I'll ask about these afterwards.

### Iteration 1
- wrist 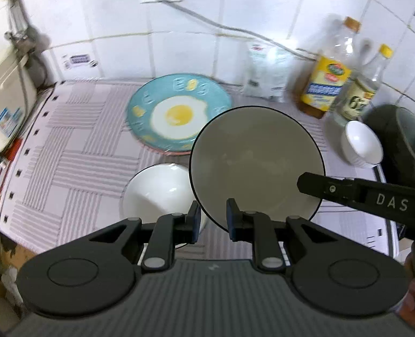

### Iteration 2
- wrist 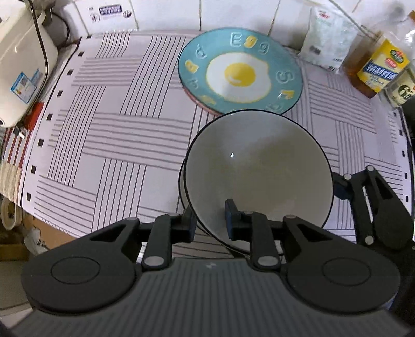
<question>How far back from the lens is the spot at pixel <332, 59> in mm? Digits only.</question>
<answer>298</answer>
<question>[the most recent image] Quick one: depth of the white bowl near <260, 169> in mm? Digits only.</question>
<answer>173</answer>
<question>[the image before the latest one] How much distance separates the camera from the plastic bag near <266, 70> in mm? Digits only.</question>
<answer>380</answer>
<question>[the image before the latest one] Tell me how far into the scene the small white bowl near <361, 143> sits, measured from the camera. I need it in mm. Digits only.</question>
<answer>396</answer>
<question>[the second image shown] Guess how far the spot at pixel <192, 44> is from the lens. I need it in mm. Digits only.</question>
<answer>285</answer>
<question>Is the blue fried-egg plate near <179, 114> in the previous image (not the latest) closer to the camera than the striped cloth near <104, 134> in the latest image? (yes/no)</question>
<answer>no</answer>
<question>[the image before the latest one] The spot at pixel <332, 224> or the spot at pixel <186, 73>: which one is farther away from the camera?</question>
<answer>spot at pixel <186, 73></answer>
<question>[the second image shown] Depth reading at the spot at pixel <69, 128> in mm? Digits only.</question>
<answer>292</answer>
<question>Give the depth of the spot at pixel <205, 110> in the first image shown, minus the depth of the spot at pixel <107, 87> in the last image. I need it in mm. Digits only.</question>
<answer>78</answer>
